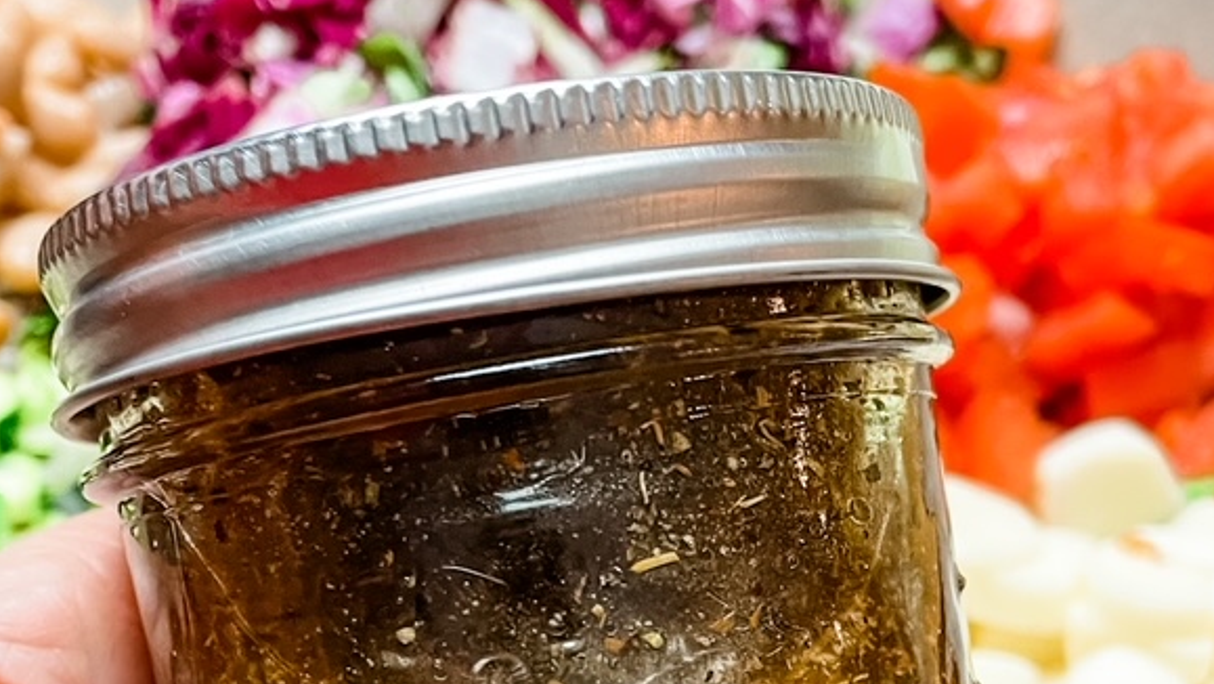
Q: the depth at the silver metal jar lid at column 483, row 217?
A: Approx. 21.7 centimeters
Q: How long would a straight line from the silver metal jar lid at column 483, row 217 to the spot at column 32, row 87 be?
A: Approx. 13.5 centimeters
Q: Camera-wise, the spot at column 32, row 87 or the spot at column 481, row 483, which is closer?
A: The spot at column 481, row 483
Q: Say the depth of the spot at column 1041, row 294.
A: Approx. 33.3 centimeters
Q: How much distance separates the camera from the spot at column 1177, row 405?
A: Approx. 32.9 centimeters
